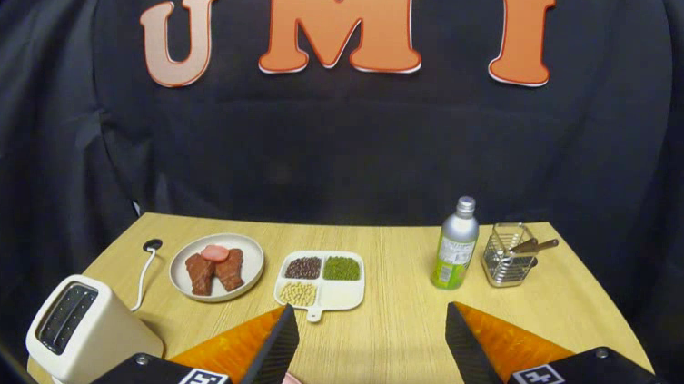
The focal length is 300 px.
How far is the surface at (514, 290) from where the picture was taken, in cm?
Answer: Close to 43.6 cm.
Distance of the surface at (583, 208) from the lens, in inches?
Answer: 24.7 in, roughly.
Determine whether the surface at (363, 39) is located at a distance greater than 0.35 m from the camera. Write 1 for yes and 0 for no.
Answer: 1
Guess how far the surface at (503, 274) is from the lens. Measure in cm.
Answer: It's about 43.9 cm away.
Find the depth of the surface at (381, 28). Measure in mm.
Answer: 524 mm.
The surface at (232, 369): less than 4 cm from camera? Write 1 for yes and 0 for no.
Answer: 0
